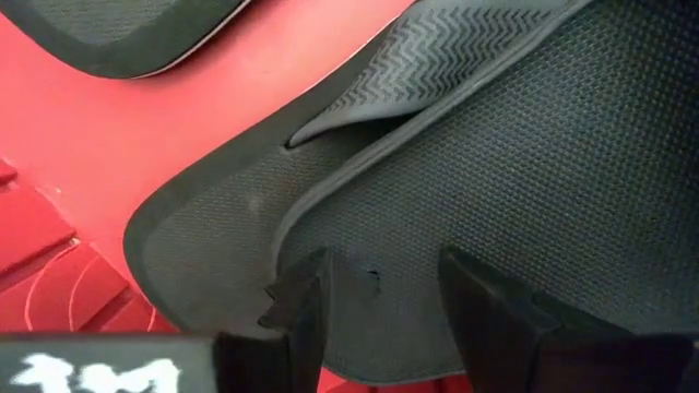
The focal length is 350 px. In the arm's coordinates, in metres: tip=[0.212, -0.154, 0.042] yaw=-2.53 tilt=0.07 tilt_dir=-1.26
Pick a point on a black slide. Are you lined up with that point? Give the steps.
Black slide: pixel (122, 38)
Going straight down, the gripper lands at: (382, 247)
Gap right in the picture ≈ -0.085 m
Gap up in the picture ≈ 0.066 m
Picture right, in the arm's axes = (cos(yaw), sin(yaw)) = (cos(-2.53), sin(-2.53)) = (-0.819, -0.574)
Picture up, in the arm's axes = (-sin(yaw), cos(yaw)) = (0.574, -0.819)
Move = gap right * picture right + gap up * picture up = -0.085 * (-0.819, -0.574) + 0.066 * (0.574, -0.819) = (0.107, -0.005) m
Goal = tip + move = (0.212, -0.154) + (0.107, -0.005) = (0.319, -0.159) m
Length of the move = sqrt(0.107^2 + (-0.005)^2) = 0.107 m
Lined up (within 0.02 m)? 0.107 >= 0.02, so no
